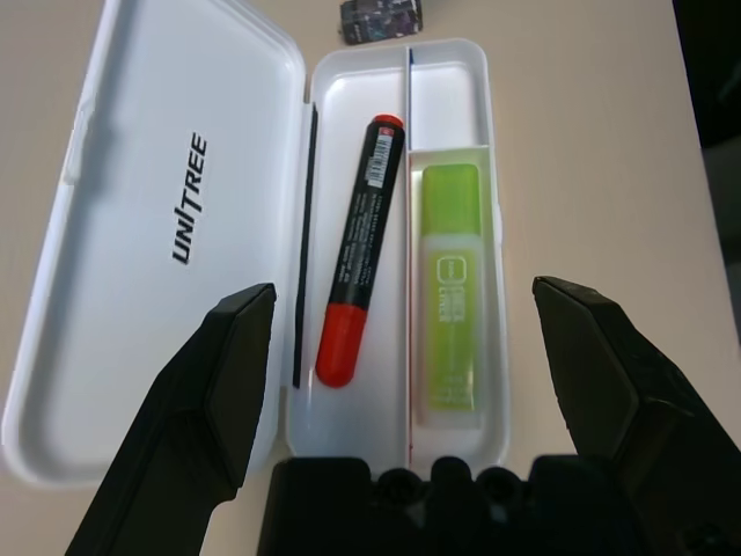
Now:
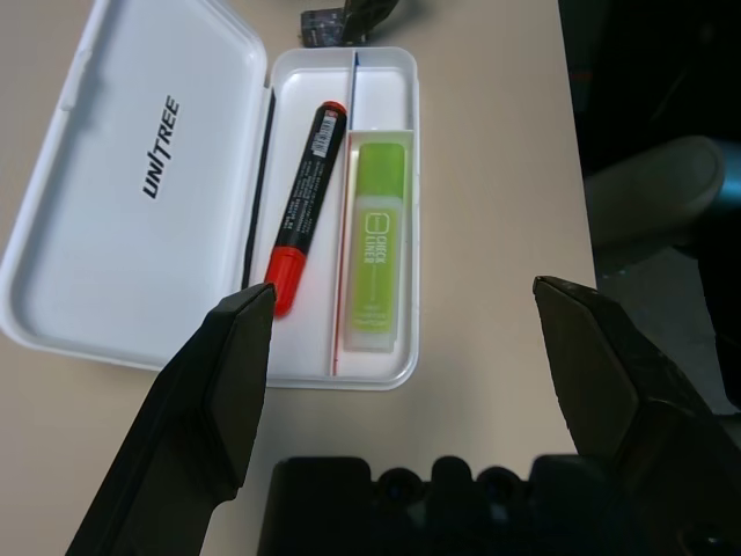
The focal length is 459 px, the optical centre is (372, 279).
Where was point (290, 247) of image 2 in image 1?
[347, 305]
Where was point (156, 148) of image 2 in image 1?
[184, 201]
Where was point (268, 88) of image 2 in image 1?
[308, 104]
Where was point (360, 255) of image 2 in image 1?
[433, 312]
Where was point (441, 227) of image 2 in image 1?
[529, 267]
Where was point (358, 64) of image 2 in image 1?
[413, 62]
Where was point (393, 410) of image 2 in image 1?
hidden
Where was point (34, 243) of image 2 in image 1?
[44, 355]
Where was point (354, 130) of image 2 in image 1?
[415, 149]
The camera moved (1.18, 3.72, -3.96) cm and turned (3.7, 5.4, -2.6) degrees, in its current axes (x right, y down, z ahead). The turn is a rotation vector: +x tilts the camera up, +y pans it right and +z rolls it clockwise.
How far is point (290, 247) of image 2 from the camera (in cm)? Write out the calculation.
Match in image 1: (347, 305)
Lens distortion: small
With the camera's turn undone = (347, 305) rotated by (-3.7, -5.4, 2.6) degrees = (301, 333)
Disparity in y = 333 - 247 = 86 px
Pixels from centre = 333 - 279 = 54 px
Depth = (focal length · move down - pixels from centre · move ahead) / disparity = (459 · 3.72 - 54 · (-3.96)) / 86 = (1707.48 - (-213.84)) / 86 = 1921.32 / 86 = 22.3 cm
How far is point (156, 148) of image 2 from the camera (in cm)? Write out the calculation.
Match in image 1: (184, 201)
Lens distortion: small
With the camera's turn undone = (184, 201) rotated by (-3.7, -5.4, 2.6) degrees = (137, 219)
Disparity in y = 219 - 148 = 71 px
Pixels from centre = 219 - 279 = -60 px
Depth = (focal length · move down - pixels from centre · move ahead) / disparity = (459 · 3.72 - (-60) · (-3.96)) / 71 = (1707.48 - 237.6) / 71 = 1469.88 / 71 = 20.7 cm
